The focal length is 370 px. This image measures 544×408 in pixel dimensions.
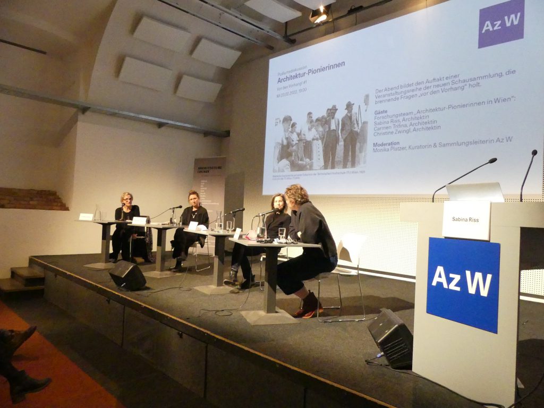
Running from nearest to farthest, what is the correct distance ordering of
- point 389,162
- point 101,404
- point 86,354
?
point 101,404, point 86,354, point 389,162

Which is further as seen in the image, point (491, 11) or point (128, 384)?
point (491, 11)

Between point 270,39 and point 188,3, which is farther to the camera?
point 270,39

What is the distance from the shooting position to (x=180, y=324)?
107 inches

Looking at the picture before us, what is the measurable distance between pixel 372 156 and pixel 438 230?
331 cm

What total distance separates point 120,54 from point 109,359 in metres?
5.26

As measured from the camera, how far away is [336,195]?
218 inches

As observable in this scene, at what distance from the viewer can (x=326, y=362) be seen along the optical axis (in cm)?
208

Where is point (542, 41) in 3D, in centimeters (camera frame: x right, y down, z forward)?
(267, -161, 368)

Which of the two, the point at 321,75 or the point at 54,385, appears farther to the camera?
the point at 321,75

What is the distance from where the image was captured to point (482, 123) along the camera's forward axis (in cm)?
403

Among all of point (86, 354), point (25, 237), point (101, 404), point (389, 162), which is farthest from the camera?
point (25, 237)

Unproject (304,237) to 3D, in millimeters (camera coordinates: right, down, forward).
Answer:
(256, 261, 2914)

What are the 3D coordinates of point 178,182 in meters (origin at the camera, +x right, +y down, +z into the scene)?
(-2.00, -0.46, 7.92)

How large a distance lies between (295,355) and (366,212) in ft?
11.3

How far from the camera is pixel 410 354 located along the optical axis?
2.00 m

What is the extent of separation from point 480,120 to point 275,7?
3.48m

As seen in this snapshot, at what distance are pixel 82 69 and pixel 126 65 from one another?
827mm

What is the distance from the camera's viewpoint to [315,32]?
6348 mm

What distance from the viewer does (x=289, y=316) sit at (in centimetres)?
294

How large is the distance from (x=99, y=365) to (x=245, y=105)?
5596mm

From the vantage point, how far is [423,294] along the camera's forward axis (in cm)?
182

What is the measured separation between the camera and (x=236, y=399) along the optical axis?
219cm
